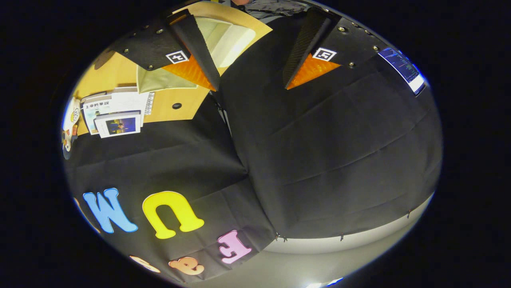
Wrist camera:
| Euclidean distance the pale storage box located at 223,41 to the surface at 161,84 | 223 mm |
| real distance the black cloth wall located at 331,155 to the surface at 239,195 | 684 mm |
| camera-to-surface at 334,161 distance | 597 mm |
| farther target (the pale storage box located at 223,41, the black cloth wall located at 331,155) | the black cloth wall |
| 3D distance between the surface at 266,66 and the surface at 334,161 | 825 mm |
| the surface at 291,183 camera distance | 764 mm |
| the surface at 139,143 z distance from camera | 553 mm |
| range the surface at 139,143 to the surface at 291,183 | 970 mm |
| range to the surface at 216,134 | 995 mm |
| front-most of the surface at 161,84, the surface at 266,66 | the surface at 161,84 |
